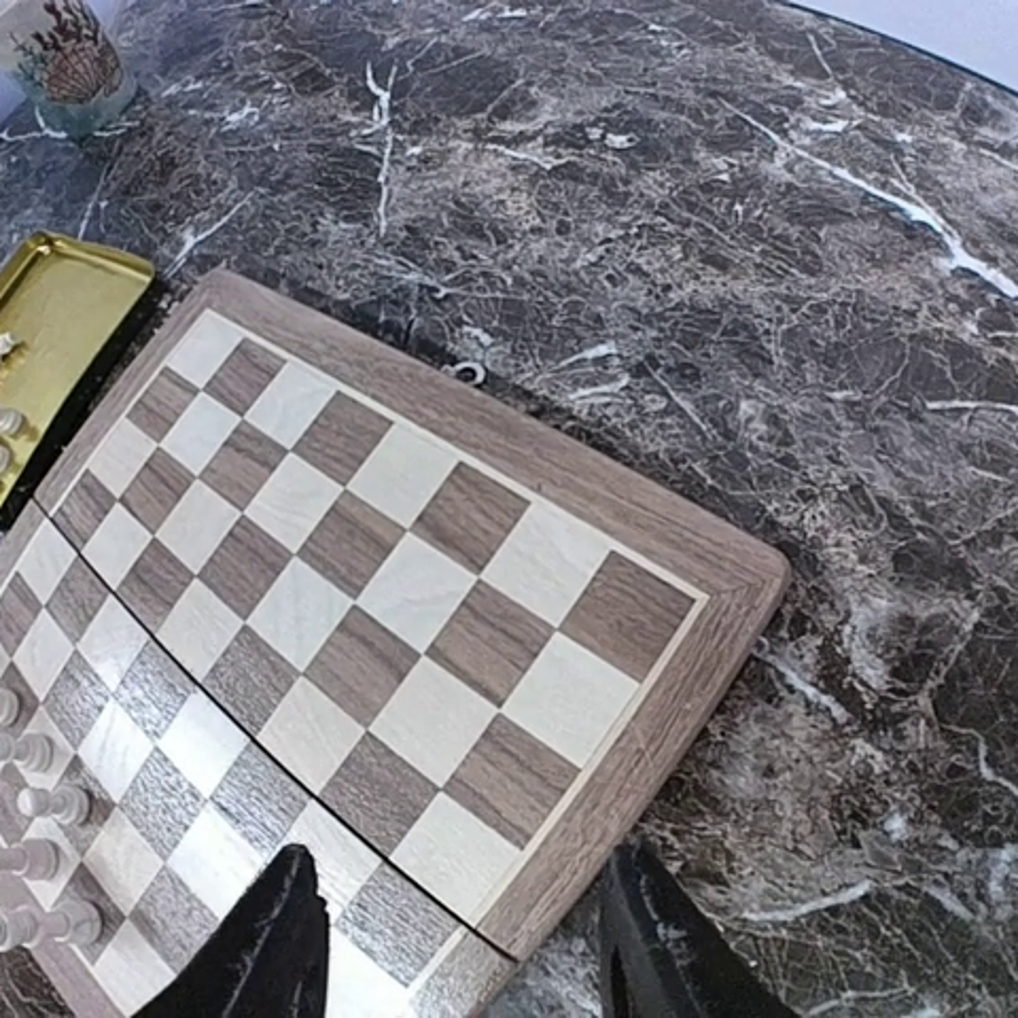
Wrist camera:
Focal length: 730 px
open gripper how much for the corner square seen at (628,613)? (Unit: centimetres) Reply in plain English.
Side to side, the width of the corner square seen at (628,613) is about 3.0 centimetres.
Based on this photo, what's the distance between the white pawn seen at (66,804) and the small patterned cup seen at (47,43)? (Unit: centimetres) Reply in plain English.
The distance of the white pawn seen at (66,804) from the small patterned cup seen at (47,43) is about 51.6 centimetres.
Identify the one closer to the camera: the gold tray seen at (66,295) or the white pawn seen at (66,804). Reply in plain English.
From the camera's viewpoint, the closer of the gold tray seen at (66,295) and the white pawn seen at (66,804) is the white pawn.
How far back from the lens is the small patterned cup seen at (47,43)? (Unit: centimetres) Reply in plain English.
The z-distance from the camera to the small patterned cup seen at (47,43) is 40.5 centimetres.
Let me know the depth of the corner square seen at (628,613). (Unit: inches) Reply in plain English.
The distance from the camera to the corner square seen at (628,613) is 8.3 inches.
